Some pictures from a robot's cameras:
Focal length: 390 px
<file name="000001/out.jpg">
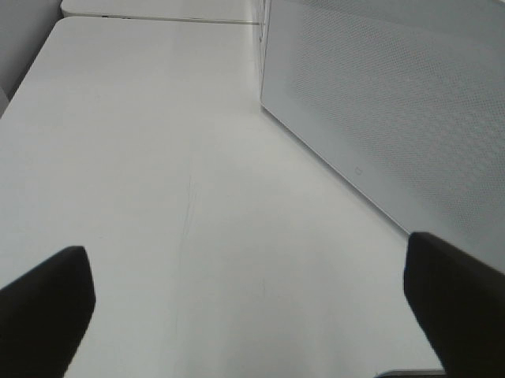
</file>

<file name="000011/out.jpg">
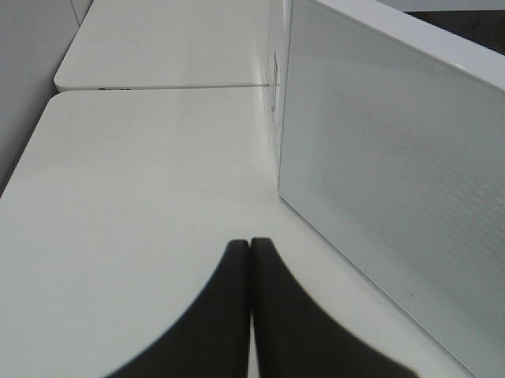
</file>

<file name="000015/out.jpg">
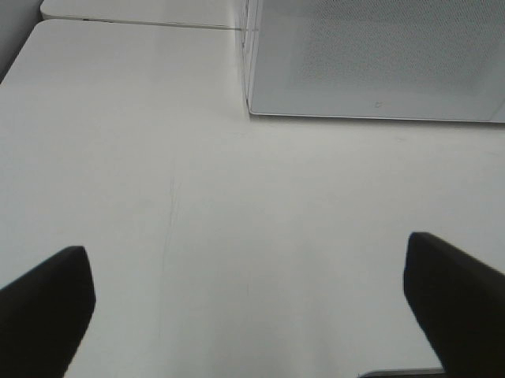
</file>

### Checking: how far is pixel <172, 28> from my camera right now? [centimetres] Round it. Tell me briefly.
Its depth is about 67 centimetres.

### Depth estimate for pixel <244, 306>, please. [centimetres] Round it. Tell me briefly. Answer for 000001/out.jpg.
I'd estimate 36 centimetres.

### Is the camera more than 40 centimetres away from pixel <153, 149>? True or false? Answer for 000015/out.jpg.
True.

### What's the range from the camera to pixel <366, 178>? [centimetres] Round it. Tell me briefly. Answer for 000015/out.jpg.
It's about 47 centimetres away.

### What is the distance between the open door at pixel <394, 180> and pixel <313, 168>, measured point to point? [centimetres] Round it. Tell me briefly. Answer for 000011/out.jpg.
10 centimetres or so.

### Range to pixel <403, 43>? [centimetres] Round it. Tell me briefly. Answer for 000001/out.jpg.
32 centimetres.

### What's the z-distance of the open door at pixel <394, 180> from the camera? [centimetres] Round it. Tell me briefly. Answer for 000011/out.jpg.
I'd estimate 30 centimetres.

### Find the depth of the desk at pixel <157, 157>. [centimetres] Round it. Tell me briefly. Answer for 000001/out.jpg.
Estimated at 48 centimetres.

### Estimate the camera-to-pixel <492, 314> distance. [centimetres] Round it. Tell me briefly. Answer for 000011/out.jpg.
Close to 28 centimetres.

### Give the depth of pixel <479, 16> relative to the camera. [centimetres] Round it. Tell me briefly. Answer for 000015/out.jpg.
Roughly 42 centimetres.

